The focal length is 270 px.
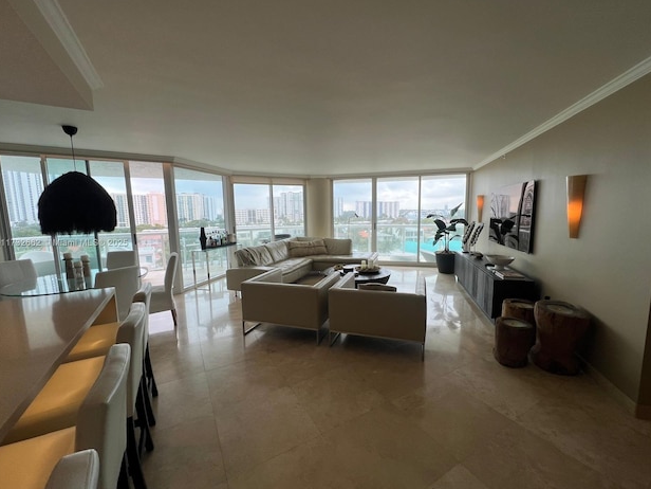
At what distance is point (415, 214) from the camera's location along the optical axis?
24.2 ft

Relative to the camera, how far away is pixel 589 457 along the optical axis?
1712mm

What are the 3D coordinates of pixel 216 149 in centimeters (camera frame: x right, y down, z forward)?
(-178, -155, 450)

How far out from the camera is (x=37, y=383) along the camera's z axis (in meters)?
1.04

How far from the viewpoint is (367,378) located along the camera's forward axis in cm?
258

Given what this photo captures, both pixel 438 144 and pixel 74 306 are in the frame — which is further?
pixel 438 144

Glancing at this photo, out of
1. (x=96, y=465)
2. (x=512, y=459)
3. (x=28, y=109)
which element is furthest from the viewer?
(x=28, y=109)

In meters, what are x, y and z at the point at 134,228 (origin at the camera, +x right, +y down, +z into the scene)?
(-3.39, -0.29, 4.95)

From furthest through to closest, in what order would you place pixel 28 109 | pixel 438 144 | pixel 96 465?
pixel 438 144 → pixel 28 109 → pixel 96 465

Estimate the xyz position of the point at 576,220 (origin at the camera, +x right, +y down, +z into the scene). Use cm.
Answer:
(239, -23, 255)

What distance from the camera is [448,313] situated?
13.4 ft

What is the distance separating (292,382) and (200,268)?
4609 mm

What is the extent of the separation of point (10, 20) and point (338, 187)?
7.04 meters

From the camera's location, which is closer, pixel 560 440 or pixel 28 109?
pixel 560 440

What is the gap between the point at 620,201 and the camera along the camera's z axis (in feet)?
6.94

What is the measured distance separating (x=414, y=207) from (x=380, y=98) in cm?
524

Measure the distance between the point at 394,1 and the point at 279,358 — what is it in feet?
9.97

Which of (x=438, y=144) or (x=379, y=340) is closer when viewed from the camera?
(x=379, y=340)

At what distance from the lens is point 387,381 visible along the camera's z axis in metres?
2.52

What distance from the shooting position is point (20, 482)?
0.98 meters

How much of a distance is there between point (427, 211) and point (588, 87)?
5.05 meters

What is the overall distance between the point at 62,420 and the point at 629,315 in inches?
144

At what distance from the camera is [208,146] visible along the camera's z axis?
14.1 ft
